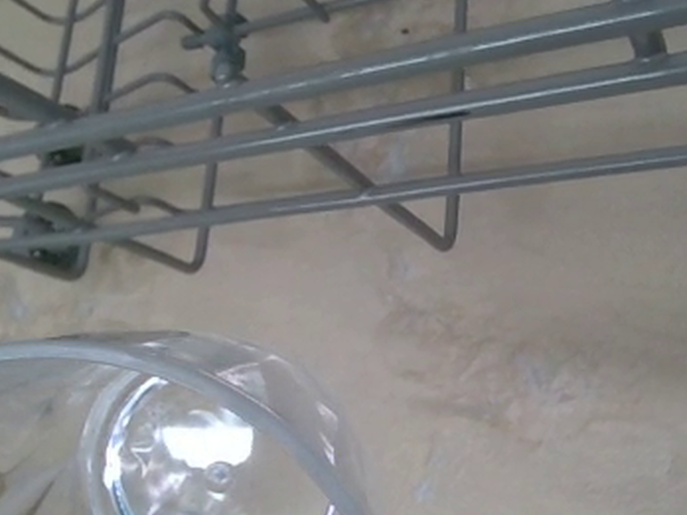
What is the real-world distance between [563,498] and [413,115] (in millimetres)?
158

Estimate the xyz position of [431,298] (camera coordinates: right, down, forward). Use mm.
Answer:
(34, 16, 300)

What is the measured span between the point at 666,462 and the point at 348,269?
144mm

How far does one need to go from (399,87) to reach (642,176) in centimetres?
11.2

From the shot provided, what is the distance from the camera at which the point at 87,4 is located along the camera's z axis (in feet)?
1.528

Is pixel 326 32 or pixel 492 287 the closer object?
pixel 492 287

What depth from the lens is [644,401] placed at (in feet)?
0.819

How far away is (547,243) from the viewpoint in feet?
0.929

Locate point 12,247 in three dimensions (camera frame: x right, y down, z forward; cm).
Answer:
(-15.7, -0.4, 37.8)

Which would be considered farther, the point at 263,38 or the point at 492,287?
the point at 263,38

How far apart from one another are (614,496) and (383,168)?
15.9 centimetres

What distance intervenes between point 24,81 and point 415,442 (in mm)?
332

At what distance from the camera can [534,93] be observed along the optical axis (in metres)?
0.143

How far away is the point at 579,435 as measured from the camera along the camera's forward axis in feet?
0.842

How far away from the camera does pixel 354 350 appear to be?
310mm

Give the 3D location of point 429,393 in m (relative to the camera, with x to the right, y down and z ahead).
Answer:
(0.032, 0.051, 0.288)

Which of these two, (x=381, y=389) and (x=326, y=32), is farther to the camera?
(x=326, y=32)

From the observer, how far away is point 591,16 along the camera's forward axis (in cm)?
12.6

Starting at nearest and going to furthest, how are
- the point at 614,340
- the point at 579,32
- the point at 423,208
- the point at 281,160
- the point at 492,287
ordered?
the point at 579,32
the point at 614,340
the point at 492,287
the point at 423,208
the point at 281,160

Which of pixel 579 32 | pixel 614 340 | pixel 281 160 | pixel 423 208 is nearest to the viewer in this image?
pixel 579 32

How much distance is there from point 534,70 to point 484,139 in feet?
0.108

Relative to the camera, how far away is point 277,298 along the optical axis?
336mm

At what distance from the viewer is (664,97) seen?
27.8cm
